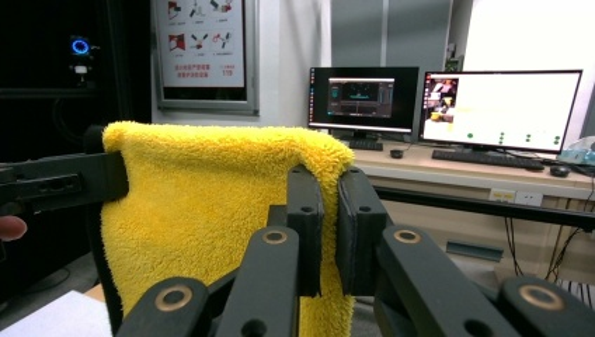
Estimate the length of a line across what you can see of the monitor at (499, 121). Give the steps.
True size ≈ 35.5 cm
Endpoints: (498, 149), (502, 72)
Size in pixels = √((502 − 498)² + (149 − 72)²) = 77 px
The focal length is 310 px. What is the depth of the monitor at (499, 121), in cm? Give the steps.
Depth = focal length × true size ÷ size in pixels = 310 × 35.5 ÷ 77 = 142.9 cm
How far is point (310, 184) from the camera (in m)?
0.090
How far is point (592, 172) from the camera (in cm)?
120.1
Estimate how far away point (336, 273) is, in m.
0.092
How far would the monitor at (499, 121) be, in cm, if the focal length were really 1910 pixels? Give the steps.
Depth = focal length × true size ÷ size in pixels = 1910 × 35.5 ÷ 77 = 880.6 cm
